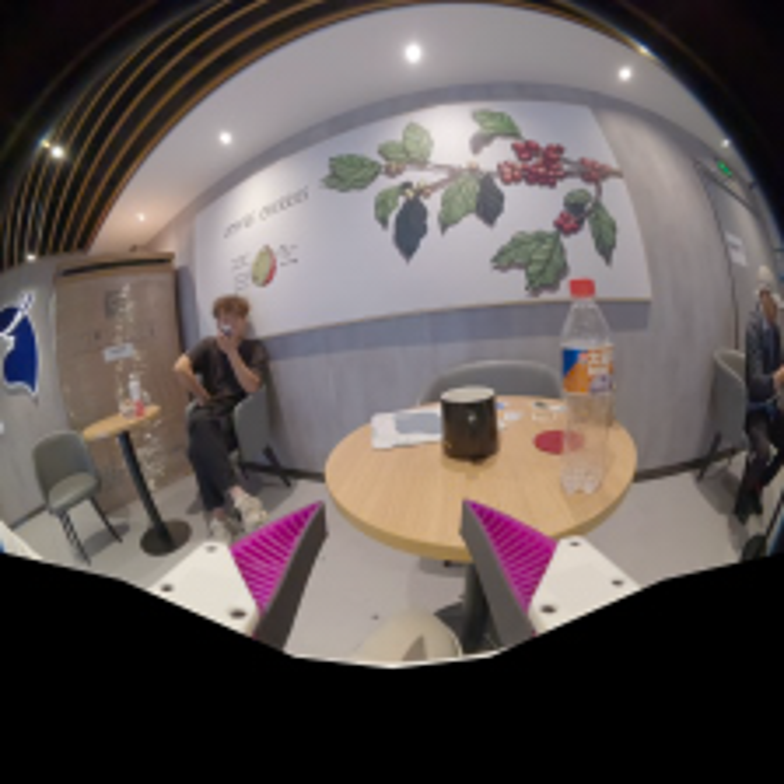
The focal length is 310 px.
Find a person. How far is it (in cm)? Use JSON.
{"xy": [225, 386], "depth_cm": 171.6}
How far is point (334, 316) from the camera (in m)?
1.649
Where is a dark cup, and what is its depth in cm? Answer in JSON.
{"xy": [467, 425], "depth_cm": 44.1}
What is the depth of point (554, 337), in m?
1.322
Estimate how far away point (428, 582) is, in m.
1.056
